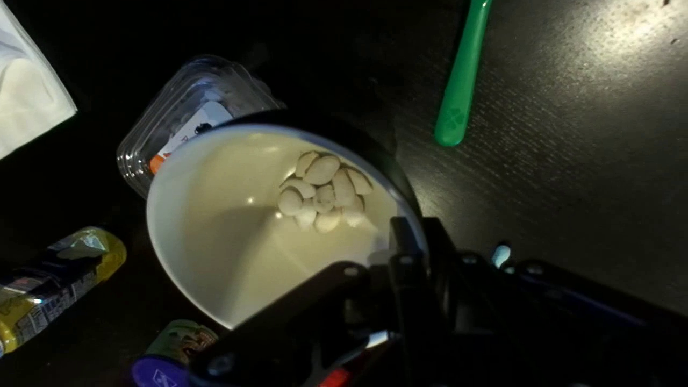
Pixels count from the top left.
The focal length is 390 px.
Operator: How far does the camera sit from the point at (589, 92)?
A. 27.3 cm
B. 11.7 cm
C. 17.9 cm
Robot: A. 27.3 cm
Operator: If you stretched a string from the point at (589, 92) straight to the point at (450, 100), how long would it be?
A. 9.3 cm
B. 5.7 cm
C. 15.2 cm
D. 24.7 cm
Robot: A. 9.3 cm
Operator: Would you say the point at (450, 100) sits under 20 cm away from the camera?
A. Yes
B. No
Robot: B. No
